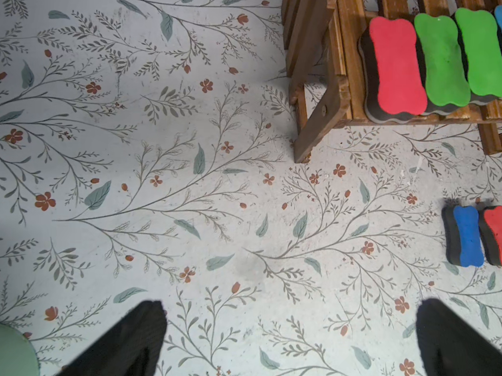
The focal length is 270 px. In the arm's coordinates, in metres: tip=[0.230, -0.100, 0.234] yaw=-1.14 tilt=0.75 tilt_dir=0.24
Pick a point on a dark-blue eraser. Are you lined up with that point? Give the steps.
Dark-blue eraser: pixel (467, 238)
Where the gripper would land if lowered vertically: (252, 261)
Gap right in the image ~ 0.262 m
Gap up in the image ~ 0.022 m
Image right, in the arm's axes = (cos(yaw), sin(yaw)) = (cos(-1.14), sin(-1.14)) = (0.418, -0.909)
Image up, in the arm's axes = (-sin(yaw), cos(yaw)) = (0.909, 0.418)
Move = gap right * image right + gap up * image up = 0.262 * (0.418, -0.909) + 0.022 * (0.909, 0.418) = (0.130, -0.229) m
Goal = tip + move = (0.230, -0.100) + (0.130, -0.229) = (0.360, -0.329) m
Distance to move = sqrt(0.130**2 + (-0.229)**2) = 0.263 m
Lined up (within 0.02 m)? 0.263 >= 0.02, so no
